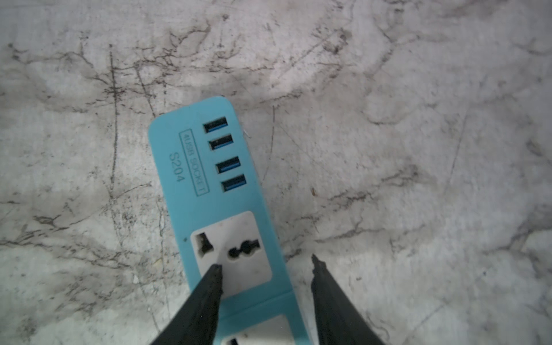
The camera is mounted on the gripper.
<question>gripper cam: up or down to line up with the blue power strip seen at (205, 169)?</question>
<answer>up</answer>
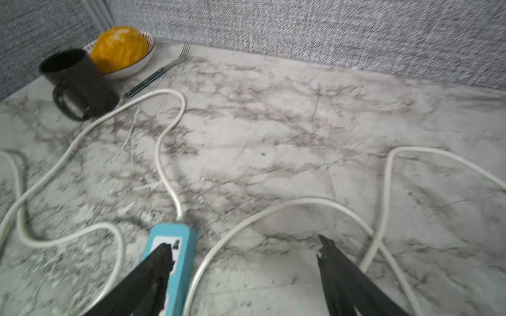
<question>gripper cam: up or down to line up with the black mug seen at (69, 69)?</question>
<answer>up</answer>
